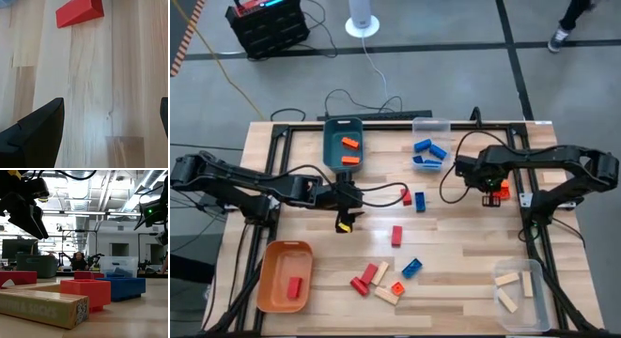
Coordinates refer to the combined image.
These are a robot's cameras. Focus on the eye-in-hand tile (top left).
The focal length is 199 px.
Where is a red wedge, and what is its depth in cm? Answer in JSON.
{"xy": [78, 9], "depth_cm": 24.8}
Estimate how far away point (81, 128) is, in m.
0.221
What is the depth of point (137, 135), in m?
0.205
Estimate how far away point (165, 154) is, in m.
0.194
